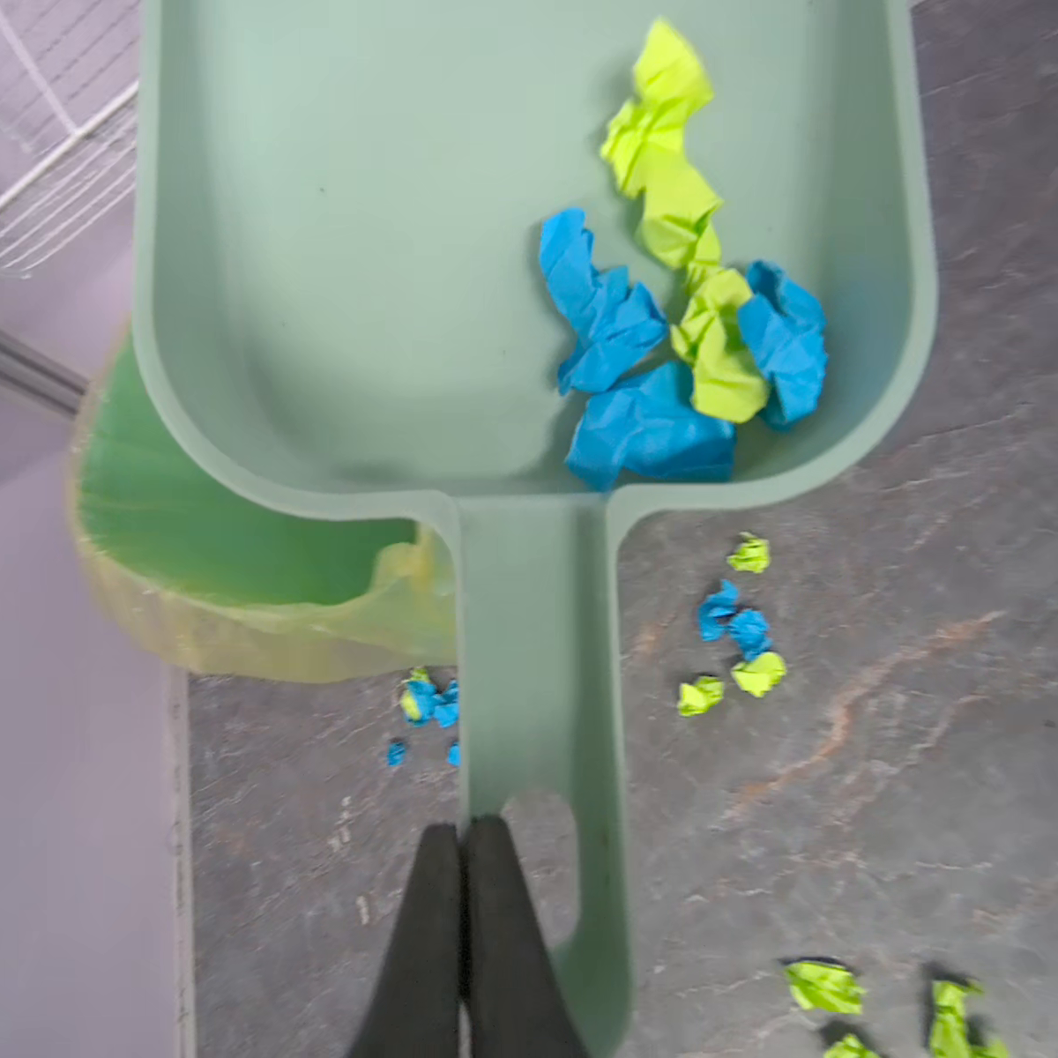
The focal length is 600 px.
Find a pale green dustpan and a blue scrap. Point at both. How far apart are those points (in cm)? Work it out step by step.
Pale green dustpan: pixel (368, 141), depth ≈ 14.8 cm
Blue scrap: pixel (614, 317), depth ≈ 14.0 cm
Offset in the image plane ≈ 7.4 cm
Depth offset = 14.8 - 14.0 = 0.8 cm
Total distance = √(offset in the image plane² + depth offset²) = √(7.4² + 0.8²) = 7.4 cm
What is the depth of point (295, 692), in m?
0.510
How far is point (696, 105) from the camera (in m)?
0.139
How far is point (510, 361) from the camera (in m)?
0.151
